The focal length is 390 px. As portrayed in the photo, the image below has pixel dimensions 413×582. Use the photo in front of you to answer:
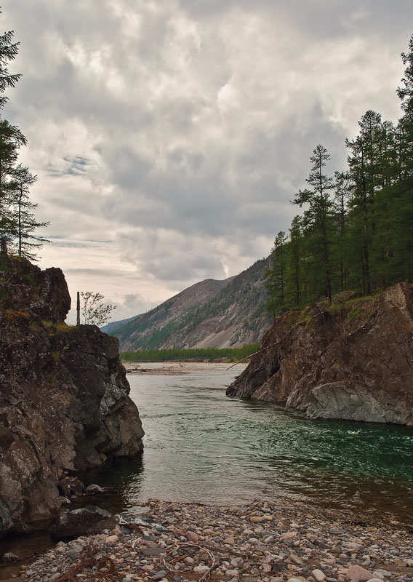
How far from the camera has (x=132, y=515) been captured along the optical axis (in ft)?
45.2

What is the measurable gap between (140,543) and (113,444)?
12.4 meters

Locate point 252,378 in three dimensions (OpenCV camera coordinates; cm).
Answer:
(643, 1220, 5428)

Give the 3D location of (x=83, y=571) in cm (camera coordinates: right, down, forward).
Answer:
(-295, 671, 933)

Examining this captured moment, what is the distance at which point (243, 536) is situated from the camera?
1138cm

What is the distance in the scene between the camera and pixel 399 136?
3691 cm

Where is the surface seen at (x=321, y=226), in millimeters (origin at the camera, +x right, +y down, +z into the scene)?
(14592, -8199, 49688)

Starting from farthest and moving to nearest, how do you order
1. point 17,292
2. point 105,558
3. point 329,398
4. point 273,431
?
point 329,398 → point 273,431 → point 17,292 → point 105,558

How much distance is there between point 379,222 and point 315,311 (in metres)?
12.1

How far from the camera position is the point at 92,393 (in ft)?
68.1

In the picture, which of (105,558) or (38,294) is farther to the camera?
(38,294)

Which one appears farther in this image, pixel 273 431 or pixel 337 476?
pixel 273 431

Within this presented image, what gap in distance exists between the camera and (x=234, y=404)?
45469 millimetres

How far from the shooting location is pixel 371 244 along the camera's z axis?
147 ft

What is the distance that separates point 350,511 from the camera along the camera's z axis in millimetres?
13938

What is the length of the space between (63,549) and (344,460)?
15.6 m

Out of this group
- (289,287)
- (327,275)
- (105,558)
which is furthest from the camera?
(289,287)

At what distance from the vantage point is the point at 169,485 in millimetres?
17609

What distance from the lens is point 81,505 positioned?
14867mm

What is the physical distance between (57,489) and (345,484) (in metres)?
12.1

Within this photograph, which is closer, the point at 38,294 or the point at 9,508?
the point at 9,508

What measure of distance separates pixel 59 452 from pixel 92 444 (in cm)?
436

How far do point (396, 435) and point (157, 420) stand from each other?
62.8 ft
